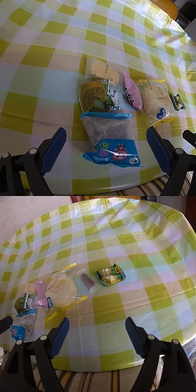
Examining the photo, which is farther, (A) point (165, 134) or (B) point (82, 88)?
(A) point (165, 134)

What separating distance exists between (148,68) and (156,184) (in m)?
0.293

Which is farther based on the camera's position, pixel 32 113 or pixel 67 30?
pixel 67 30

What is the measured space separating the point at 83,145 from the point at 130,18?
46.2 centimetres

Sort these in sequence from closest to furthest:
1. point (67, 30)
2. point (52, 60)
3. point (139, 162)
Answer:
point (139, 162), point (52, 60), point (67, 30)

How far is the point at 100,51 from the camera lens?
0.783 feet

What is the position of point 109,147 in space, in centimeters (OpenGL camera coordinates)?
(1.2, -5.3, -11.0)

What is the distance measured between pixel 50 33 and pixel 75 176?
11.27 inches

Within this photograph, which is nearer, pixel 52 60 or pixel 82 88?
pixel 82 88

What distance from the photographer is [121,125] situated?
137mm

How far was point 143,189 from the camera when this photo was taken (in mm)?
128

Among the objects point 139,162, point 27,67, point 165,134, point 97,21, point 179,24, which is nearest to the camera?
point 139,162

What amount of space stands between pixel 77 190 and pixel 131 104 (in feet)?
0.540

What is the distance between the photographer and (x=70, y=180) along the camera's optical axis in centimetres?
11.3

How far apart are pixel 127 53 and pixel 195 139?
264 millimetres

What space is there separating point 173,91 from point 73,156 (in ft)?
1.104

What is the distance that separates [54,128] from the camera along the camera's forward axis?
13.9 cm

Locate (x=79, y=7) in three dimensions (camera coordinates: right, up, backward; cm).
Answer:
(-7.0, 30.7, -28.0)

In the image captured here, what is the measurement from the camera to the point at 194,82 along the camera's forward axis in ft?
1.135

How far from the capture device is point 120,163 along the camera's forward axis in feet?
0.369

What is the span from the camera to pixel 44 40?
0.197 meters

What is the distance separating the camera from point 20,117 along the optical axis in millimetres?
125

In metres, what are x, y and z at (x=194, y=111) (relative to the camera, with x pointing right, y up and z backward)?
(0.389, -0.055, -0.313)
